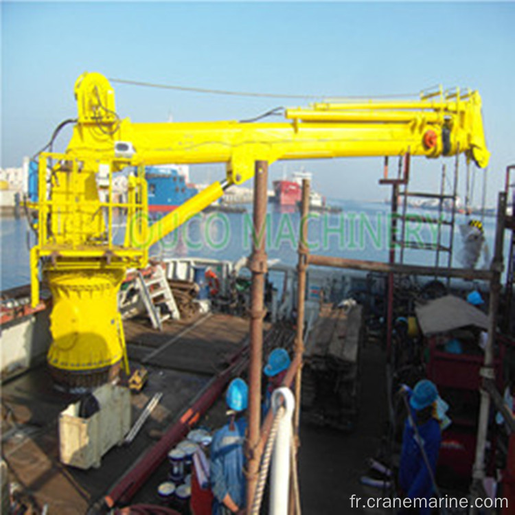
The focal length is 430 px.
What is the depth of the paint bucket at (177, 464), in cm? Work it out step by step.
Opposite edges: (175, 447), (175, 482)
Physical size ≈ 38.1 cm
Size in pixels = 482 - 447 = 35 px
Depth = focal length * physical size / size in pixels = 430 * 38.1 / 35 = 468.1 cm
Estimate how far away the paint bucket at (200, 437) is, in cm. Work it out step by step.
Opposite edges: (188, 433), (211, 442)
Physical size ≈ 29.7 cm
Size in pixels = sqrt((211 - 188)^2 + (442 - 433)^2) = 25 px
Depth = focal length * physical size / size in pixels = 430 * 29.7 / 25 = 510.8 cm
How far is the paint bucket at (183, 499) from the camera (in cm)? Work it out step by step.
Opposite edges: (184, 483), (184, 514)
Physical size ≈ 32.6 cm
Size in pixels = 514 - 483 = 31 px
Depth = focal length * physical size / size in pixels = 430 * 32.6 / 31 = 452.2 cm
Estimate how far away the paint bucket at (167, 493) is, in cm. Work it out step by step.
Opposite edges: (167, 480), (167, 502)
Physical size ≈ 23.0 cm
Size in pixels = 502 - 480 = 22 px
Depth = focal length * physical size / size in pixels = 430 * 23.0 / 22 = 449.5 cm
